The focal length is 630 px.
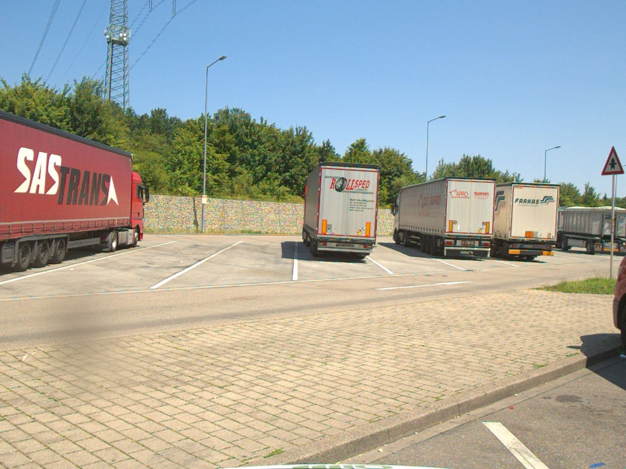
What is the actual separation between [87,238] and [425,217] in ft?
65.3

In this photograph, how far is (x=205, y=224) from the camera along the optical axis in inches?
1917

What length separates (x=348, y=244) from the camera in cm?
2704

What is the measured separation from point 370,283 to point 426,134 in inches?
2104

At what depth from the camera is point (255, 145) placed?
188 ft

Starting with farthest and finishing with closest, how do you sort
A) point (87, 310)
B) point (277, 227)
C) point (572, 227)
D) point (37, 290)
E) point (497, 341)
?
point (277, 227)
point (572, 227)
point (37, 290)
point (87, 310)
point (497, 341)

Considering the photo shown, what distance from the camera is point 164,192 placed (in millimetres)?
48268

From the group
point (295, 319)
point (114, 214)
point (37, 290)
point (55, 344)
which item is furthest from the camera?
point (114, 214)

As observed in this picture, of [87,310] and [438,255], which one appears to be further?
[438,255]

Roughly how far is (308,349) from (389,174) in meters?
64.9

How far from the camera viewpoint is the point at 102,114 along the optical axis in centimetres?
4586

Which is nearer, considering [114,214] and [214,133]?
[114,214]

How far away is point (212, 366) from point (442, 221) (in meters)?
27.3

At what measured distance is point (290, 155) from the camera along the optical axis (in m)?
59.6

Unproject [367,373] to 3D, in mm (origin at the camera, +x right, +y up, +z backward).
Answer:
(542, -1306, -6262)

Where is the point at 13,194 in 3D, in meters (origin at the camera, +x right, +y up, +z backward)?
(-7.87, 1.02, -16.57)

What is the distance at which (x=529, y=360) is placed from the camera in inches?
284

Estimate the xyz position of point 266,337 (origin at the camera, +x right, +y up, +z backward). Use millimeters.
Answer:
(-589, -1248, -8053)

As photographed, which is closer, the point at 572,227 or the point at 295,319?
the point at 295,319

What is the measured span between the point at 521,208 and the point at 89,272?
2310 centimetres

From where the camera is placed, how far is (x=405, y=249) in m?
39.1

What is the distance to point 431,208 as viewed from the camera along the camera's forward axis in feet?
116

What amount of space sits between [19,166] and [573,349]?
47.4ft
